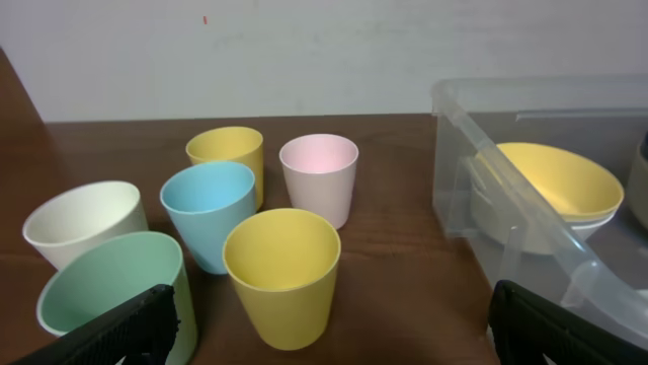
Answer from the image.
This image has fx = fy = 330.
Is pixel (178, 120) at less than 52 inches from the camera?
Yes

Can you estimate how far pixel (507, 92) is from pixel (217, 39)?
17.7 inches

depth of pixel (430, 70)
22.1 inches

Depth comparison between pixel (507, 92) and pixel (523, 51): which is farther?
Pixel (523, 51)

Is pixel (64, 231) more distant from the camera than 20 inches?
No

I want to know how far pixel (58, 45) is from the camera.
22.1 inches

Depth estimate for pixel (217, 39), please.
21.4 inches

